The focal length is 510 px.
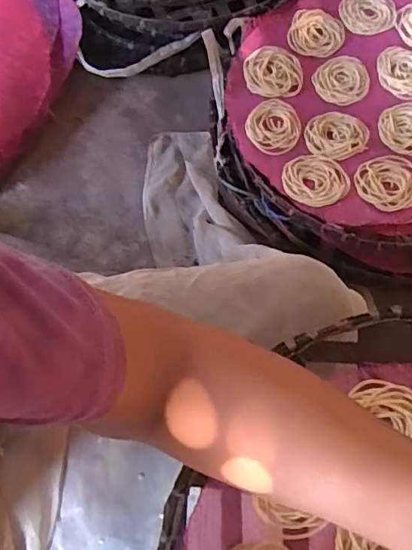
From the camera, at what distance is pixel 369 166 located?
1.869 feet

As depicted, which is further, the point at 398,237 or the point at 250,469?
the point at 398,237

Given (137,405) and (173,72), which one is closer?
(137,405)

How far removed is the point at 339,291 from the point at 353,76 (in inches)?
12.16

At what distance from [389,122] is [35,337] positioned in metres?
0.516

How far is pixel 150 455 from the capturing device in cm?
41.3

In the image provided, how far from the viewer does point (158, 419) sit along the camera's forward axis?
29.8 cm

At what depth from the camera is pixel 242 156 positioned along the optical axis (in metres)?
0.580

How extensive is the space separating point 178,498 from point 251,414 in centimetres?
11.0

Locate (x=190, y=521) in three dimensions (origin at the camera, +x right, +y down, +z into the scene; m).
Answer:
(-0.010, 0.166, 0.361)

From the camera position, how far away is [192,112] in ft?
2.349

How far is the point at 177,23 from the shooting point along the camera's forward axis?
26.56 inches

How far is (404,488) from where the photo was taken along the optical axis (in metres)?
0.282

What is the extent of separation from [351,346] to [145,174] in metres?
0.404

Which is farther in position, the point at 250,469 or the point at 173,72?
the point at 173,72

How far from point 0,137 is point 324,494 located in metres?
0.610

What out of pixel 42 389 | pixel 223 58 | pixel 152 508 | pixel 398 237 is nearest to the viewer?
pixel 42 389

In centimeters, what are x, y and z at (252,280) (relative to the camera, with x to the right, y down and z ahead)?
(4.1, 0.3, 44.7)

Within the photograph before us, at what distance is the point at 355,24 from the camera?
0.625 meters

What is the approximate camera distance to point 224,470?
0.296 metres

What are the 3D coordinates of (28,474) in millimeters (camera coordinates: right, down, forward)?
(-133, 148, 397)

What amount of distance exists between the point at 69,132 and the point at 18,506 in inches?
19.54

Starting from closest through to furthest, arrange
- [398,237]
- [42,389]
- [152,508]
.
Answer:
[42,389] → [152,508] → [398,237]
